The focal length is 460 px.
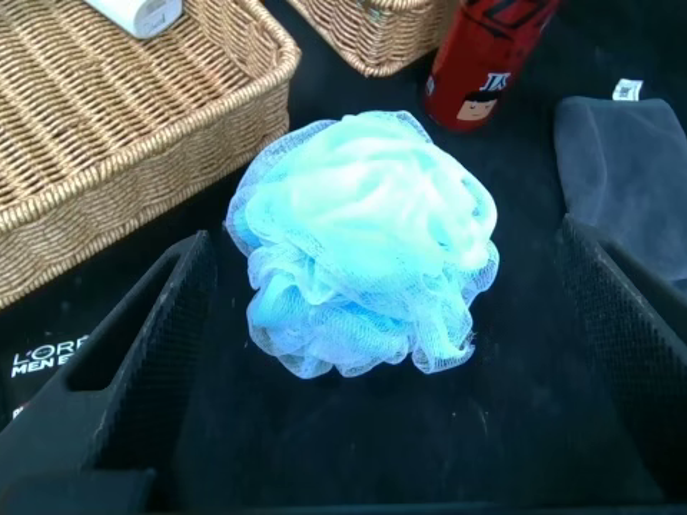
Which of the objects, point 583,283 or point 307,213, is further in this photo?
point 307,213

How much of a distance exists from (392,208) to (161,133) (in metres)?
0.13

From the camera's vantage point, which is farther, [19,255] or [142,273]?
[142,273]

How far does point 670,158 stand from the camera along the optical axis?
34.7 cm

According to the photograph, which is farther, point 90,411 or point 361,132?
point 361,132

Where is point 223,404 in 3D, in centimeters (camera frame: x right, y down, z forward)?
(-6.6, 8.1, 25.5)

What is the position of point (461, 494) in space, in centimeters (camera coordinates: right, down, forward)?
(6.6, 13.1, 25.4)

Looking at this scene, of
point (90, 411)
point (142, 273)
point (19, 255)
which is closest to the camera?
point (90, 411)

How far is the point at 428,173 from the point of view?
0.22m

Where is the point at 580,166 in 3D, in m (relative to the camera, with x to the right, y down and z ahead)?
(0.181, -0.069, 0.349)

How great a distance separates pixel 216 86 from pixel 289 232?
17.7cm

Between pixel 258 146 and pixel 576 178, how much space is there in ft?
0.77

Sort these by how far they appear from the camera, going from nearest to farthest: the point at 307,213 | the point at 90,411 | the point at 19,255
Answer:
the point at 90,411 → the point at 307,213 → the point at 19,255

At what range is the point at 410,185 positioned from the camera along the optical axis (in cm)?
20.9

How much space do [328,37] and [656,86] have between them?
29.9 centimetres

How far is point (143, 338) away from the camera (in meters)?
0.08

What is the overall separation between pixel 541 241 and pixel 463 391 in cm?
12.6

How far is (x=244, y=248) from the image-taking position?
24.4cm

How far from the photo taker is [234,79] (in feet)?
1.10

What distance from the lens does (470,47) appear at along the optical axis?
298 mm

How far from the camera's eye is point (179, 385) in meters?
0.10

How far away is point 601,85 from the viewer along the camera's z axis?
15.80 inches

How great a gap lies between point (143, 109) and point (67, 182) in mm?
114
